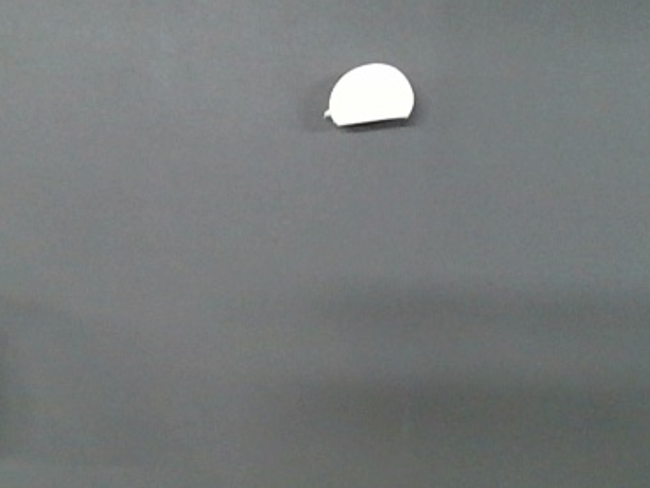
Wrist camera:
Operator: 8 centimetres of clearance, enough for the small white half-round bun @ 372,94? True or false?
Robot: True
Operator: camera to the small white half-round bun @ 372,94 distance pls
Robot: ~523 millimetres
